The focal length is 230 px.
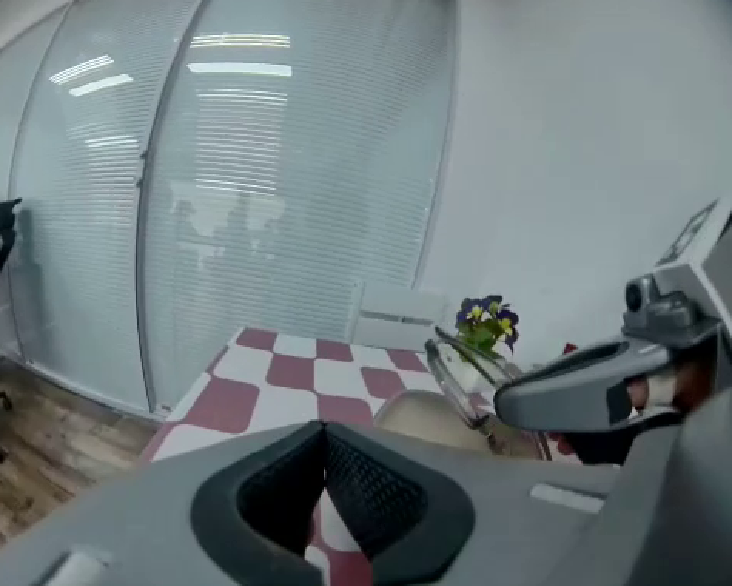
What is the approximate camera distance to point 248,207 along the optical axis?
702mm

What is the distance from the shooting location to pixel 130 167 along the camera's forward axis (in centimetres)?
54.1

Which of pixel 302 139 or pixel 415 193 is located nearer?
pixel 302 139

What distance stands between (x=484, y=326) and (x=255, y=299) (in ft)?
2.362

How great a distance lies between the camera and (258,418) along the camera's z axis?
19.2 centimetres

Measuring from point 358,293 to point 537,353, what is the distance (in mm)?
588

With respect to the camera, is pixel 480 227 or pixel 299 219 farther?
pixel 480 227

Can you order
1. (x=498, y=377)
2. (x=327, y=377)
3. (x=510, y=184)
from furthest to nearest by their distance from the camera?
(x=510, y=184) > (x=327, y=377) > (x=498, y=377)

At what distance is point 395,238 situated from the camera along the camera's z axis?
2.746 feet

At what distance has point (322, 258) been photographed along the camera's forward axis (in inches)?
31.23

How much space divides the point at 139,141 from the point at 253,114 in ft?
1.475

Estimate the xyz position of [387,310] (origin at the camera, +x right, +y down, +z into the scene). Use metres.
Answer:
(0.076, 0.062, 0.821)

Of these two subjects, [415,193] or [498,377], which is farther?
[415,193]

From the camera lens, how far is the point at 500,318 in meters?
0.323

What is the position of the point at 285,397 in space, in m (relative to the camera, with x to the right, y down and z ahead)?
(-0.089, 0.119, 0.238)

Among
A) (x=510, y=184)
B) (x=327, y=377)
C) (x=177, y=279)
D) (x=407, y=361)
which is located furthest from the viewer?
(x=510, y=184)

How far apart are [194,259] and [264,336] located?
57.0 centimetres

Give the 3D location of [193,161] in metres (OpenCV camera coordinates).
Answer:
(-0.574, -0.478, 0.619)

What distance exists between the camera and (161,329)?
0.701 meters

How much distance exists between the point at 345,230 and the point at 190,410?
71.4 centimetres

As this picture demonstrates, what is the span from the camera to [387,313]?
32.51 inches

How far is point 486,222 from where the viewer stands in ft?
2.888

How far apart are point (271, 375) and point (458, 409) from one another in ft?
0.739
